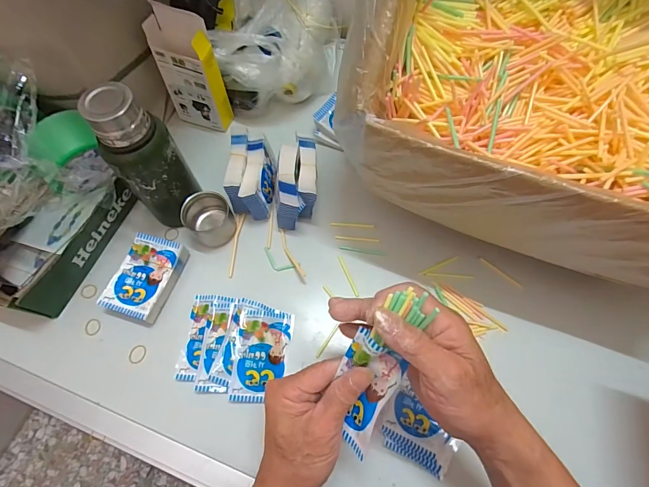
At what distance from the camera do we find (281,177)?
1.532ft

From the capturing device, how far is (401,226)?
1.680ft

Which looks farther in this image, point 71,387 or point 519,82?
point 71,387

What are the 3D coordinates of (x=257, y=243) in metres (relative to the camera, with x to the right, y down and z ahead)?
(-0.094, 0.000, 0.502)

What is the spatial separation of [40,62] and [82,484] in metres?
1.043

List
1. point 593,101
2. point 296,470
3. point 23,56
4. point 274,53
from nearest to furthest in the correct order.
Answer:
point 296,470 → point 593,101 → point 23,56 → point 274,53

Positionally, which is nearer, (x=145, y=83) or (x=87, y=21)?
(x=87, y=21)

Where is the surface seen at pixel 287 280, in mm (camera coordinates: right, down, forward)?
(-50, 50, 481)

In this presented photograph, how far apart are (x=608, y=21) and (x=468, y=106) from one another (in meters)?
0.155

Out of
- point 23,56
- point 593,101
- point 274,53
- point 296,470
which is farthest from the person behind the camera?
point 274,53

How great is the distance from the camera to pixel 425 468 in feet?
1.254

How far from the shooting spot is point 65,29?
0.432 metres

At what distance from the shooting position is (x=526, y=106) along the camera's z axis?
35.5 cm

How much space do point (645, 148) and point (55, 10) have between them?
2.065ft

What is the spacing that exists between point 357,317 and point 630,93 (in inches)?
12.97

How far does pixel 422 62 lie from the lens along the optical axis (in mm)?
366

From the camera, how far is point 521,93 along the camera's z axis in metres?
0.359

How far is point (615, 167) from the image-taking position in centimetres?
32.1

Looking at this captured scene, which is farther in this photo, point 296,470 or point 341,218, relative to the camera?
point 341,218

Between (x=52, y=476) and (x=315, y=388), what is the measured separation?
108.1cm

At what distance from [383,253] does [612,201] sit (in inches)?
10.78

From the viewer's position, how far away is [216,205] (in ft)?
1.612

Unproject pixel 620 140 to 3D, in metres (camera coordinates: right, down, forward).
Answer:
(0.271, -0.094, 0.328)
